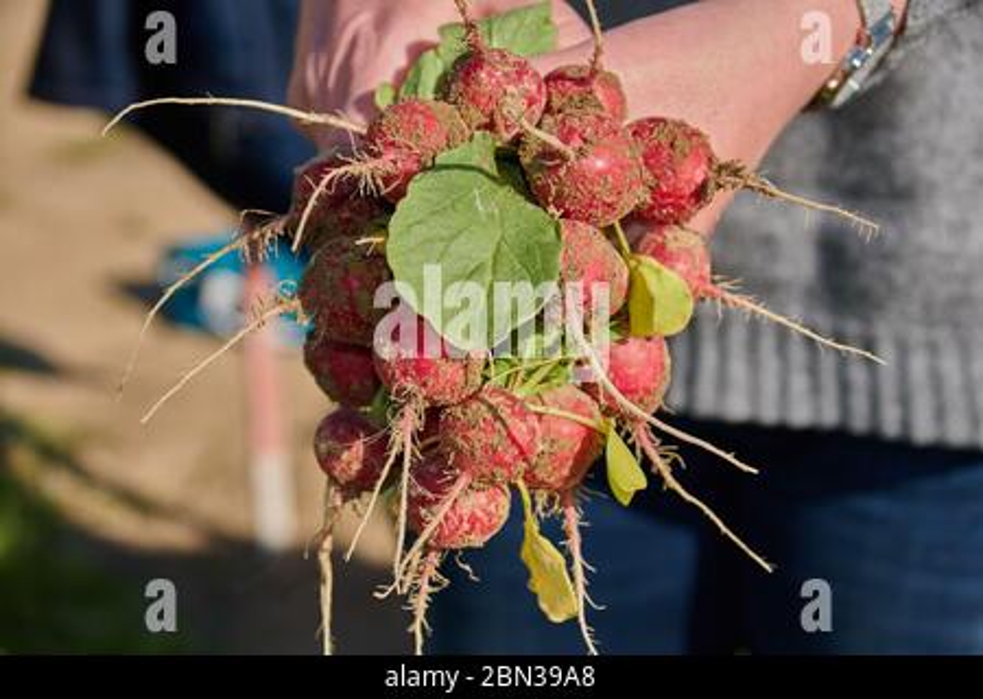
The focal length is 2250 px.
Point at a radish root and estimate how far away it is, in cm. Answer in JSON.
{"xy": [241, 103], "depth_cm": 65.4}
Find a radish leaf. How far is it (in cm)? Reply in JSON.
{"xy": [547, 569], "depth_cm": 64.3}
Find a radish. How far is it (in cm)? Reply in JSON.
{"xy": [700, 173], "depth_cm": 65.1}
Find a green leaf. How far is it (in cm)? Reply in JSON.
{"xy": [470, 250], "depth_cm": 61.5}
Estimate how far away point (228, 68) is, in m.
0.921
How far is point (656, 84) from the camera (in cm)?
68.3
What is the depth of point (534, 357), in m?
0.639
